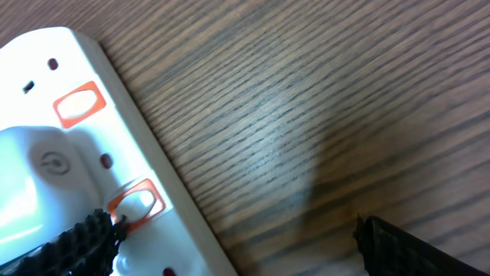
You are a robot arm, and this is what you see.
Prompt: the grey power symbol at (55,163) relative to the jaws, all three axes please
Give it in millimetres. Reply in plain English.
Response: The displacement from the fingertips to the grey power symbol at (55,163) in the end-effector frame is 65mm left, 27mm up and 2mm forward.

